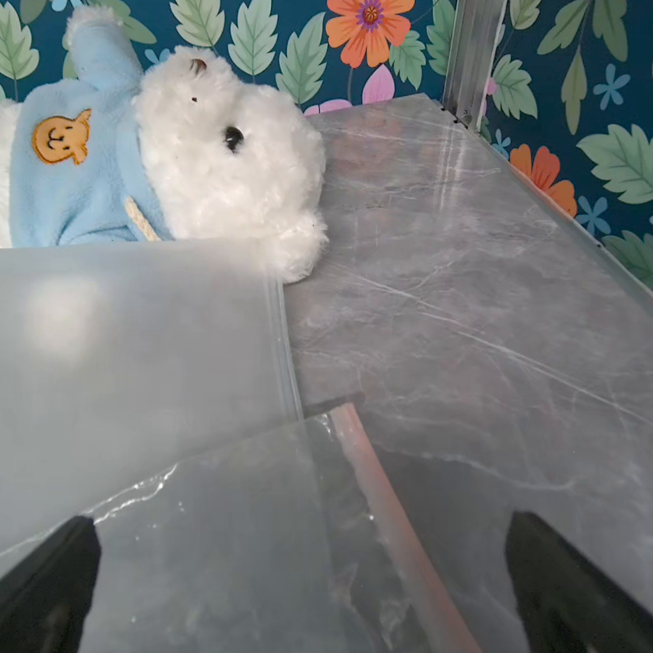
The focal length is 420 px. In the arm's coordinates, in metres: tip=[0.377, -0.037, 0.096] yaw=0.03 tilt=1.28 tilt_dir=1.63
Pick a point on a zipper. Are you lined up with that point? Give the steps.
Zipper: pixel (385, 504)
Where the gripper would land if lowered vertically: (316, 629)
Gap right in the image ≈ 0.030 m
Gap up in the image ≈ 0.040 m
Image right, in the arm's axes = (cos(yaw), sin(yaw)) = (cos(0.03), sin(0.03)) = (1.000, 0.030)
Image up, in the arm's axes = (-sin(yaw), cos(yaw)) = (-0.030, 1.000)
Move = gap right × image right + gap up × image up = 0.030 × (1.000, 0.030) + 0.040 × (-0.030, 1.000) = (0.029, 0.041) m
New position = tip + move = (0.377, -0.037) + (0.029, 0.041) = (0.406, 0.004) m
Length of the move = √(0.029² + 0.041²) = 0.050 m
Lined up (within 0.02 m)? 0.050 ≥ 0.02, so no
